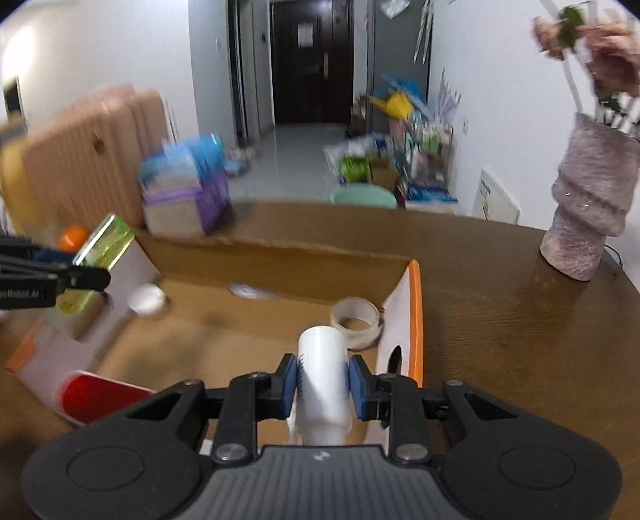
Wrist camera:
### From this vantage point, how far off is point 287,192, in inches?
That's 98.8 in.

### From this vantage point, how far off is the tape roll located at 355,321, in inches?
That's 11.6 in.

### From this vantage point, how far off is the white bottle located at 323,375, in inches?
That's 5.1 in.

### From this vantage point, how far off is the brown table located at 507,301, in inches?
That's 12.8 in.

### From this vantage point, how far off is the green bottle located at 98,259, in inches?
That's 7.9 in.

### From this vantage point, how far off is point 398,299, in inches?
That's 10.6 in.

